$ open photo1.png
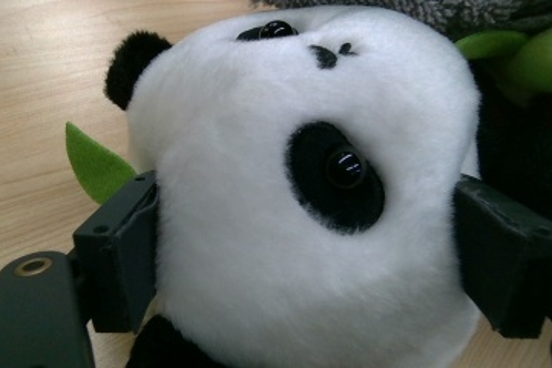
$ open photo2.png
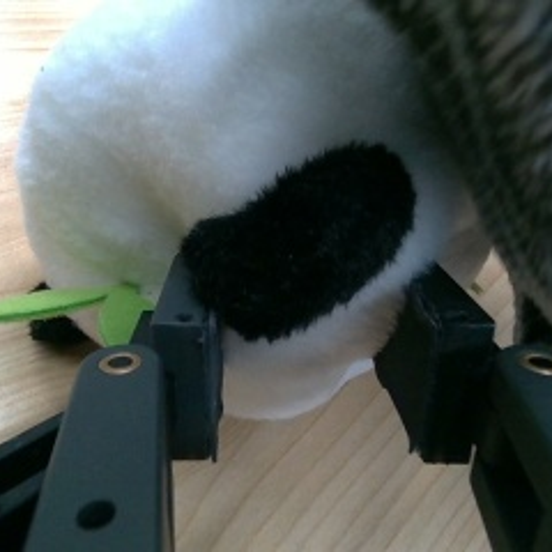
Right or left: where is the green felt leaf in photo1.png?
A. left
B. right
B
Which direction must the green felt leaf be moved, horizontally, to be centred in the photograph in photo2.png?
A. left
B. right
B
